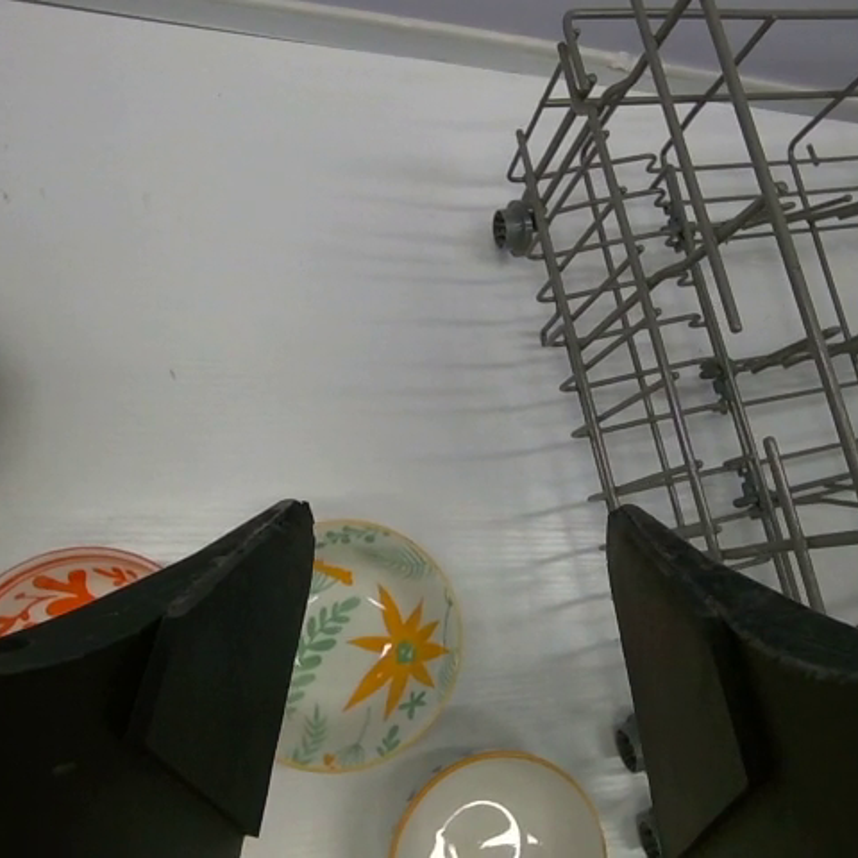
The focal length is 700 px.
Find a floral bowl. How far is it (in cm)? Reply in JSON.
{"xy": [379, 647], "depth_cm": 39.1}
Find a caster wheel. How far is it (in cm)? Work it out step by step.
Pixel: (513, 222)
Edge pixels: (513, 201), (513, 254)
Apparent size = 254 − 201 = 53 px
Real size ≈ 3.3 cm
Depth = focal length × real size / apparent size = 700 × 3.3 / 53 = 43.6 cm
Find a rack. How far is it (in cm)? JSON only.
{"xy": [848, 242], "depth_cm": 54.8}
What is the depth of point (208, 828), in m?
0.094
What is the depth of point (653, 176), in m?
0.505
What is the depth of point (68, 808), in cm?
6.7
